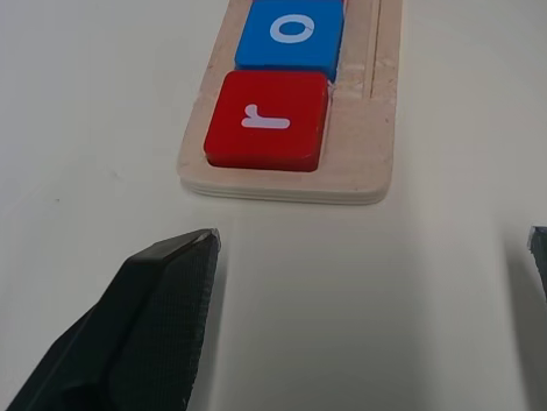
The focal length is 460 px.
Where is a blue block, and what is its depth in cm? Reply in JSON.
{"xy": [290, 34], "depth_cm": 14.4}
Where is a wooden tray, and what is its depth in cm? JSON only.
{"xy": [353, 174], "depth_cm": 12.2}
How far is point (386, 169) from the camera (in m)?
0.122
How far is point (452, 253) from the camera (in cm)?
11.6
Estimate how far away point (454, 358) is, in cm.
10.3
